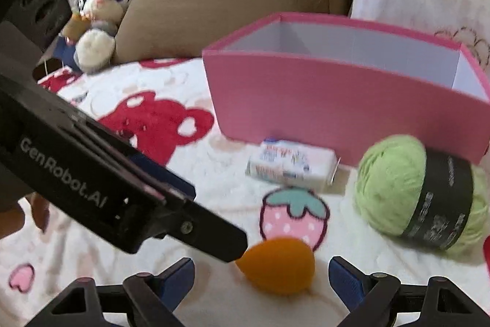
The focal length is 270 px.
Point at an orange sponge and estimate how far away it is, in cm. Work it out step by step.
Position in the image: (278, 266)
Edge pixels: (244, 274), (314, 260)
Size in the image = √((314 − 244)² + (274 − 260)²) = 71 px
Real size ≈ 4.8 cm
Depth = focal length × real size ÷ size in the image = 270 × 4.8 ÷ 71 = 18.3 cm
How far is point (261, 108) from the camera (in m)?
0.258
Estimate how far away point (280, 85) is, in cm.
22.9
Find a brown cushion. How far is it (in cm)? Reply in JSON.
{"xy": [177, 13], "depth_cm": 46.6}
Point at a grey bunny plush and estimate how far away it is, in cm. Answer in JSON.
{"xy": [108, 2], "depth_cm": 54.7}
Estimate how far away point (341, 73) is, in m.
0.193
